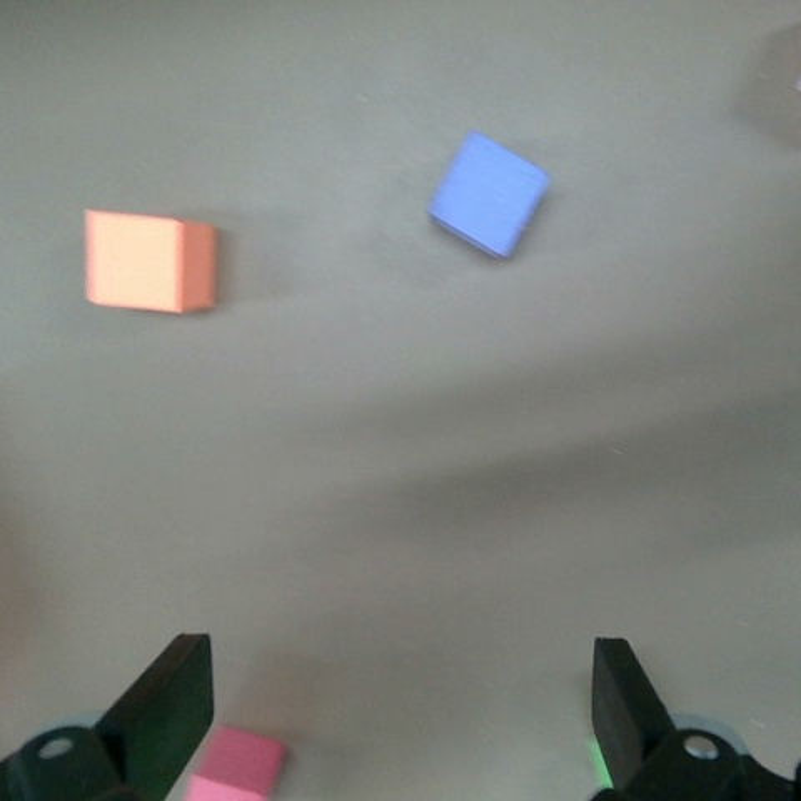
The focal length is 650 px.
1. Operator question: how far should I jog the arm left/right and up/down to center on the blue block at column 486, row 199?
right 3.6 cm; up 17.3 cm
2. Determine if the end effector, advanced 20 cm along its pointing direction, would still be short of the blue block at column 486, row 199. Write 1 for yes and 0 for no.
1
